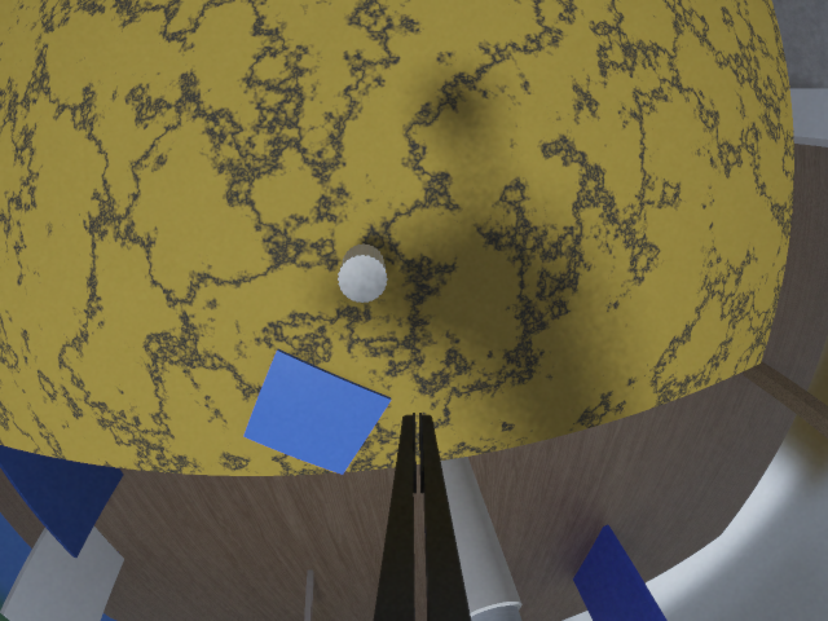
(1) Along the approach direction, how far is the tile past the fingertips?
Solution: 0.082 metres
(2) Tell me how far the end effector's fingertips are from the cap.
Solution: 0.079 metres
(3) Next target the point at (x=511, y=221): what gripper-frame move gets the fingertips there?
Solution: 0.055 metres to the right; 0.032 metres up; 0.115 metres forward
